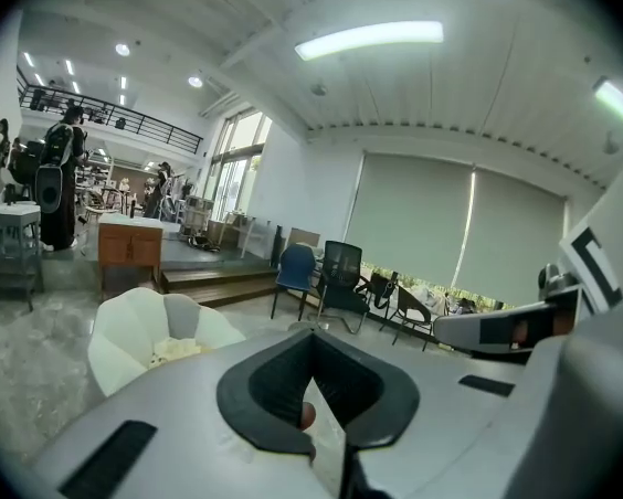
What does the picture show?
It shows a gripper's view of a large, bright room with chairs, a wooden cabinet, steps and people in the background.
camera to the clothes at [176, 349] distance pls
0.64 m
distance from camera to the surface at [310, 98]?
1.92 m
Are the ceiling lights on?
Yes, the ceiling lights are on.
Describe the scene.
A wide, fisheye view shows a bright indoor space with white walls, ceiling lights and large windows, some covered by blinds. Several chairs stand near the blinds, and wooden steps lead up to a raised area where people are standing. A grey and black gripper fills the foreground, with a pale petal-shaped seat just behind it on the left.
Taking depth into account, what's the distance between the clothes at [176, 349] and the surface at [202, 150]?
7.62 m
